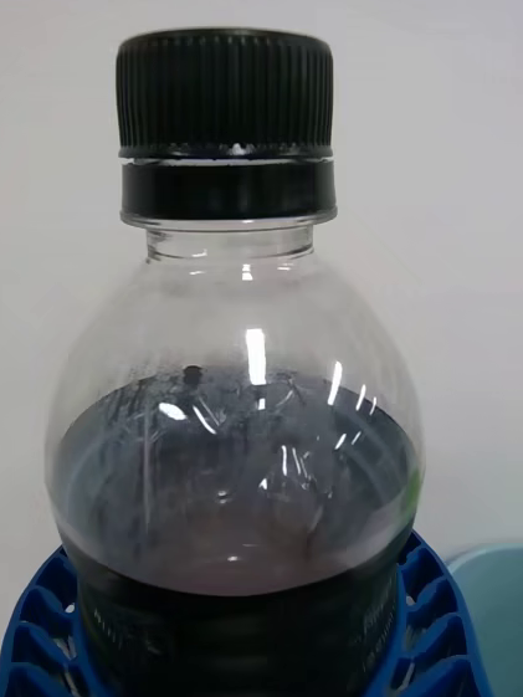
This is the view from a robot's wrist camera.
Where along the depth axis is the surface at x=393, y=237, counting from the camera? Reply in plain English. The depth at the surface at x=393, y=237 is 24.2 cm.
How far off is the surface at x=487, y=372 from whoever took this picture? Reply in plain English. The depth at the surface at x=487, y=372 is 28.0 cm.
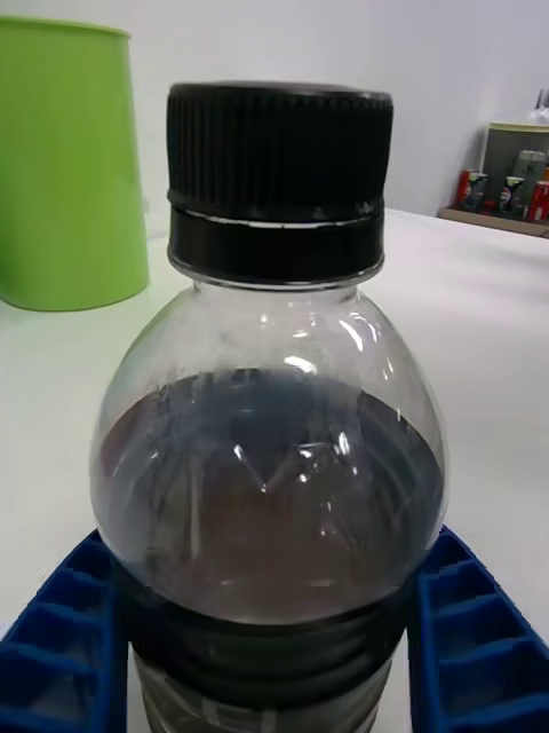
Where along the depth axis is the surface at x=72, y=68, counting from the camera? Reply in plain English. The depth at the surface at x=72, y=68 is 33.4 cm.
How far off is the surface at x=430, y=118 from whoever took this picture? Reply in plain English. The depth at the surface at x=430, y=118 is 111.5 cm.
